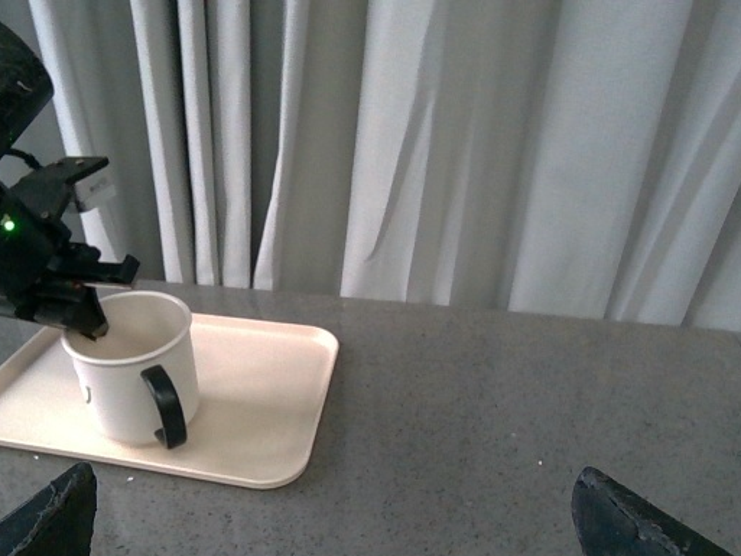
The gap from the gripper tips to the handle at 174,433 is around 13.1 in.
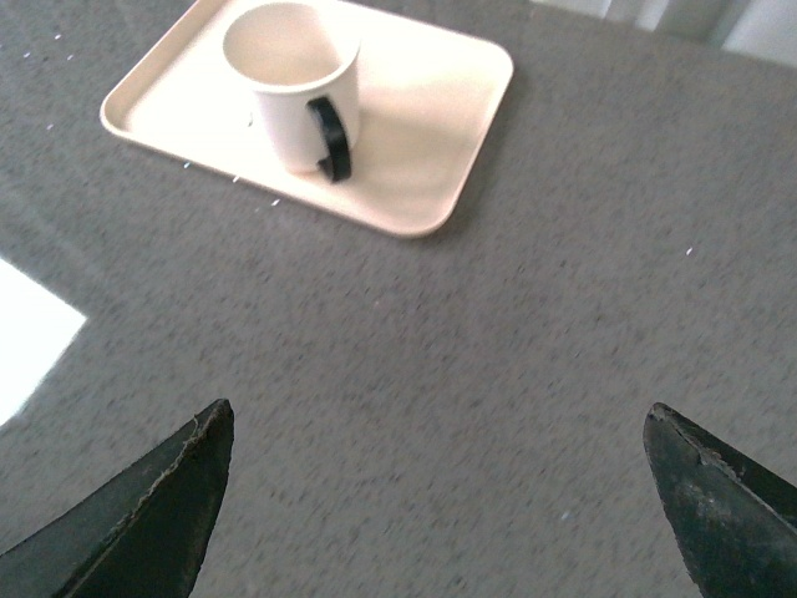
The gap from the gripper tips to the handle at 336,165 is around 10.6 in.
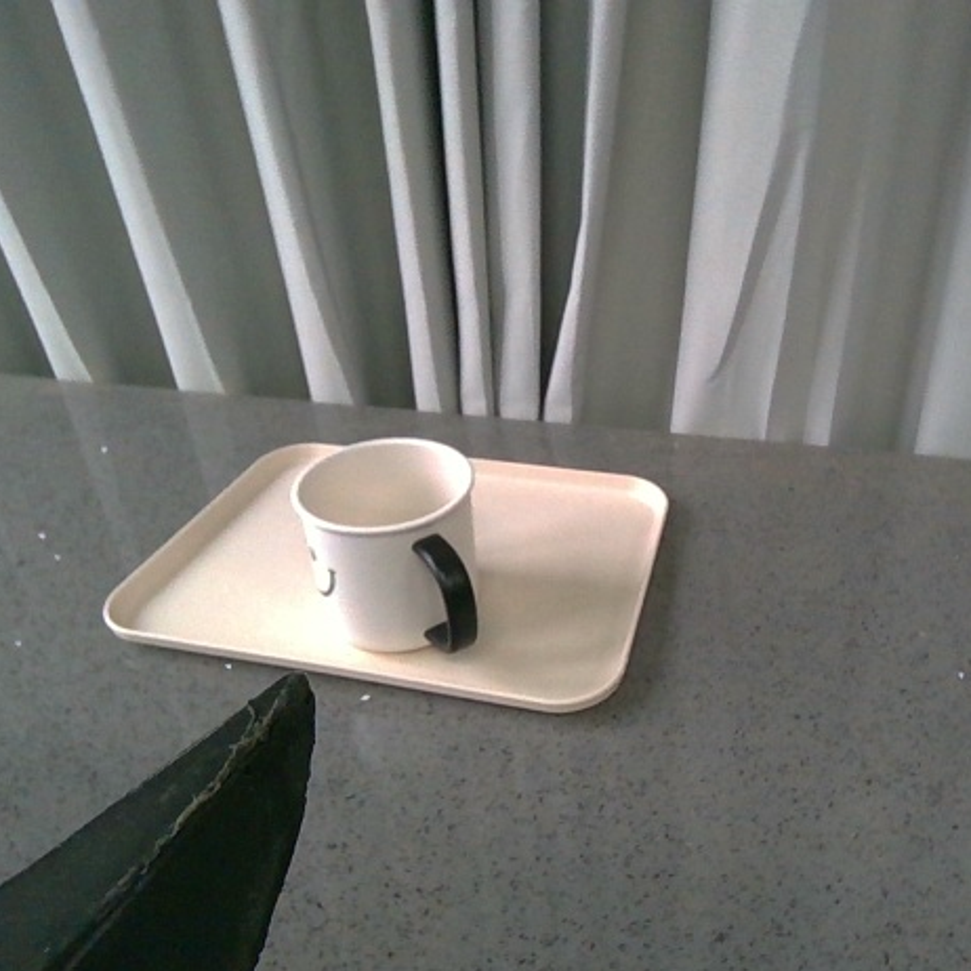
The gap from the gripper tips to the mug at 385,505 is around 16.0 in.
